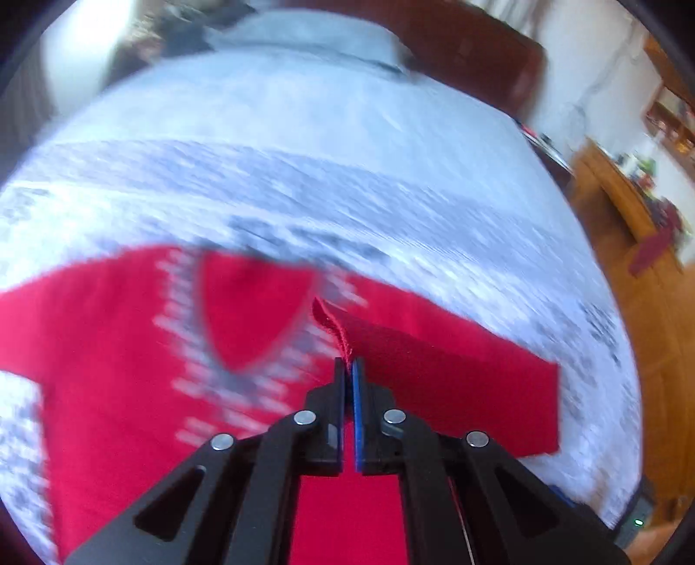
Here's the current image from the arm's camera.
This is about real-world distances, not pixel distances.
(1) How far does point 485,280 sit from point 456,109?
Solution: Roughly 70.1 centimeters.
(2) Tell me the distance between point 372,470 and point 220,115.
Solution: approx 58.0 centimeters
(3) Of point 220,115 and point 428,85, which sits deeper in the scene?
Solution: Probably point 428,85.
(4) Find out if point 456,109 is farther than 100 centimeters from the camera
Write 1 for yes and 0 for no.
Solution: 0
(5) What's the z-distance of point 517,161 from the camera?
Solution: Around 56.7 centimeters.
